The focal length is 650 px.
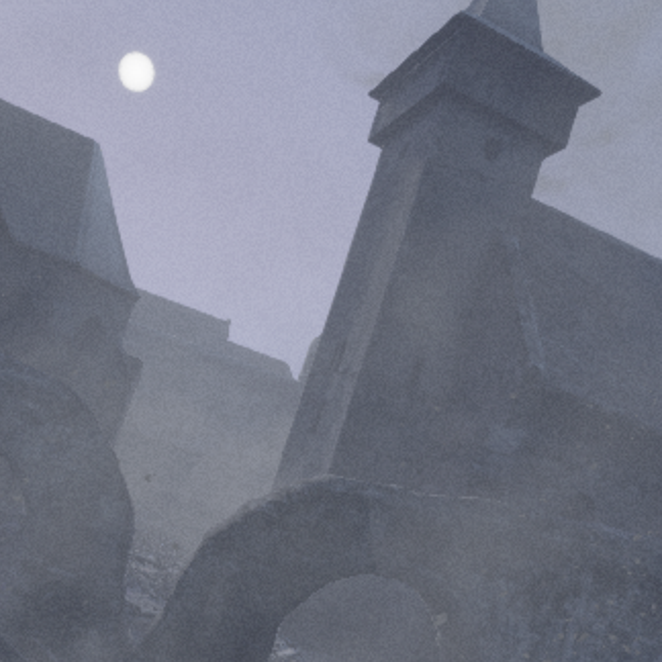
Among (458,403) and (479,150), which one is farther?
(479,150)

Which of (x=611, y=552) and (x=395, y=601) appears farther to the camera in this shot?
(x=395, y=601)

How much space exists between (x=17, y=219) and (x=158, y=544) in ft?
35.1

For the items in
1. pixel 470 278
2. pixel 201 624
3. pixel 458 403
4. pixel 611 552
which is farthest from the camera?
pixel 470 278

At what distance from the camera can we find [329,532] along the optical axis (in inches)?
341

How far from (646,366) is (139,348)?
2809cm

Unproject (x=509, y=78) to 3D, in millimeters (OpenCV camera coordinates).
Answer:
(4217, -6095, 17902)

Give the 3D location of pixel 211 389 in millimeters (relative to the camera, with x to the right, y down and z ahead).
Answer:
(-7259, 3581, 38237)

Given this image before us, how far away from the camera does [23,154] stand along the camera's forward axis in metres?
20.3

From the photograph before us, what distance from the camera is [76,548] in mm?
8562

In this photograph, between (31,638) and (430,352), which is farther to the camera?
(430,352)

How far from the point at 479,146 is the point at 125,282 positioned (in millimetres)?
11196

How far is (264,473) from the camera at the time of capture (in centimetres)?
3519

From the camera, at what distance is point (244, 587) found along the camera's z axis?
8.23m

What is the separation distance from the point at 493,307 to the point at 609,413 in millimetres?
3596

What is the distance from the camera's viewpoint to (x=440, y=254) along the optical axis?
55.5 feet

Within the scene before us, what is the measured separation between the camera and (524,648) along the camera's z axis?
9.43 m

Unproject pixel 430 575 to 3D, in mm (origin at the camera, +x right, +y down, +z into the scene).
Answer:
(1330, 3419, 9065)

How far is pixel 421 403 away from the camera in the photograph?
53.6ft

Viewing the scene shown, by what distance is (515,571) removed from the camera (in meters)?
9.49

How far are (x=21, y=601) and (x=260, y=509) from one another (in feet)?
12.0

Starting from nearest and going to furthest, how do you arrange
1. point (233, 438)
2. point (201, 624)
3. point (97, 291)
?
point (201, 624) → point (97, 291) → point (233, 438)

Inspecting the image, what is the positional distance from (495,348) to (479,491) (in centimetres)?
394
